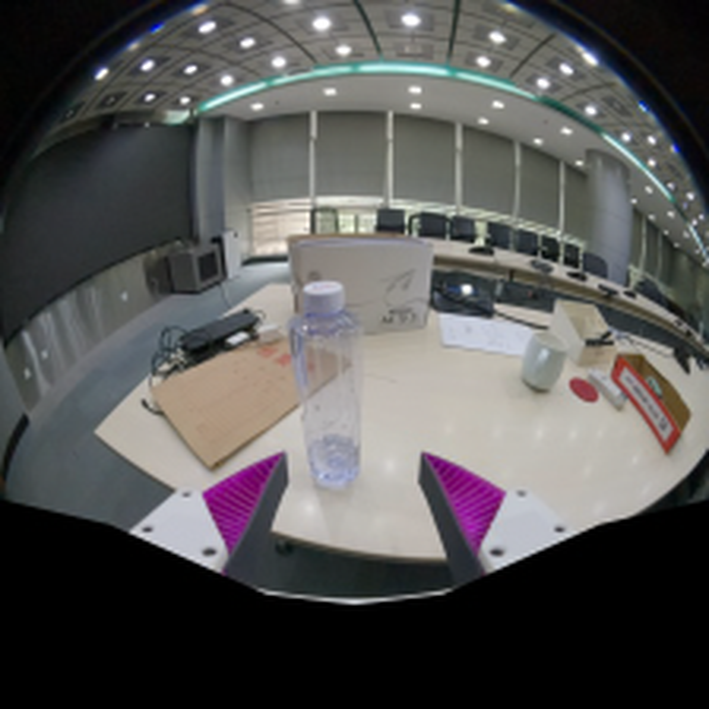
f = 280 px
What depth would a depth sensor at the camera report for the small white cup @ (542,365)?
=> Around 43.8 centimeters
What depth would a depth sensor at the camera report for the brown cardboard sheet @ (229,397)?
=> Around 44.3 centimeters
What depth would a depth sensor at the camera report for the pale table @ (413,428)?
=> Around 40.1 centimeters
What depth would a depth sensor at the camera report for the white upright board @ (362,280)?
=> Around 58.4 centimeters
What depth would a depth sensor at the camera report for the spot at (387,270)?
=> Around 58.7 centimeters
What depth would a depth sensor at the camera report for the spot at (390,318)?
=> Around 65.1 centimeters
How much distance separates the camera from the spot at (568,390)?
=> Around 46.7 centimeters
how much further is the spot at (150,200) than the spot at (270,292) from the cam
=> Around 152.1 centimeters
